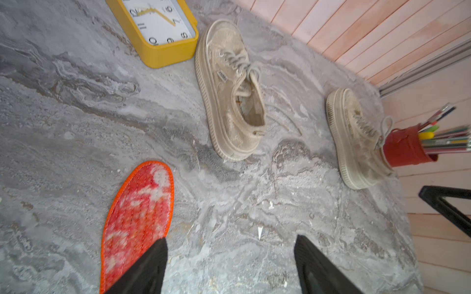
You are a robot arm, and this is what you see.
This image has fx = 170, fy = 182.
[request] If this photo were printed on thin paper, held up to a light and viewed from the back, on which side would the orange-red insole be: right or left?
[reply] right
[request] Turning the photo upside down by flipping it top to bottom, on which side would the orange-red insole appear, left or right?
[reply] left
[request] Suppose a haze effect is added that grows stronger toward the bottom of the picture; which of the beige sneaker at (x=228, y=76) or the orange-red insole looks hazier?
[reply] the orange-red insole
